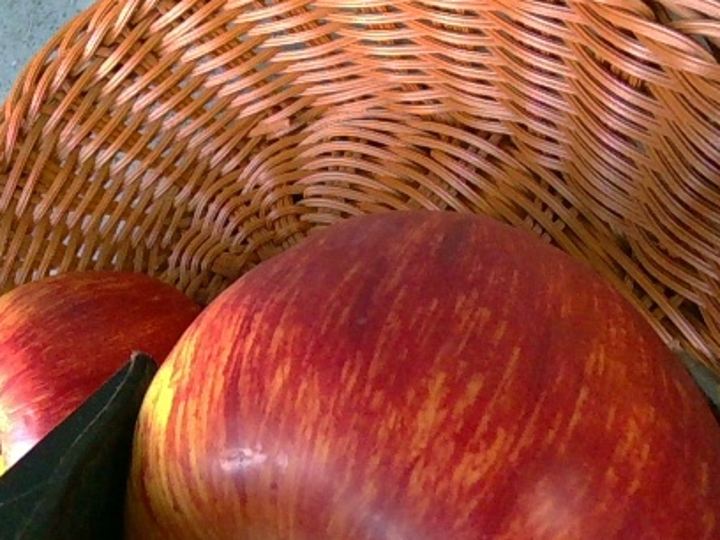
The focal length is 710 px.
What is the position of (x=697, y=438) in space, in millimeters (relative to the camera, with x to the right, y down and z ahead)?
(34, 17, 72)

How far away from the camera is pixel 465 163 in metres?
0.205

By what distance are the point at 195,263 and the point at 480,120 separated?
4.19 inches

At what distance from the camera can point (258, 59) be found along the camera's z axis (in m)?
0.214

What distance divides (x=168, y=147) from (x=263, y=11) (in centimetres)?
5.9

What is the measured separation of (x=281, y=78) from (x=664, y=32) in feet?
0.397

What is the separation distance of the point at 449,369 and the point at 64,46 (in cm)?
18.7

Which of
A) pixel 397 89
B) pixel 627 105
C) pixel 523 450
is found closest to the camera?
pixel 523 450

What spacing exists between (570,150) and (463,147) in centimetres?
3.5

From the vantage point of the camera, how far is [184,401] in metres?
0.076

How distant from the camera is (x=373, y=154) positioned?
217mm

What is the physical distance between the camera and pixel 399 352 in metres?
0.069

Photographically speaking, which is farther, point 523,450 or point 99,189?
point 99,189

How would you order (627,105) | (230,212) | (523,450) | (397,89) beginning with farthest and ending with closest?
1. (230,212)
2. (397,89)
3. (627,105)
4. (523,450)

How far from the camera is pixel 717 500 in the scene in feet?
0.228

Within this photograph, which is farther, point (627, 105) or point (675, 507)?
point (627, 105)

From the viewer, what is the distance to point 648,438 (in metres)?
0.068

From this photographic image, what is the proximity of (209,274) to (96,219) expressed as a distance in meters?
0.041

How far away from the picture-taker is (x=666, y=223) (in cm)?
16.4

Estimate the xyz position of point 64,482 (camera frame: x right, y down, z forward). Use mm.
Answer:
(-30, 21, 71)

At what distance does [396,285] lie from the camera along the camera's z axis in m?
0.075

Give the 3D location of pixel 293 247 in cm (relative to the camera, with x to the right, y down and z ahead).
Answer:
(-0.8, -0.3, 8.8)

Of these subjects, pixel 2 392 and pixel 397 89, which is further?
pixel 397 89
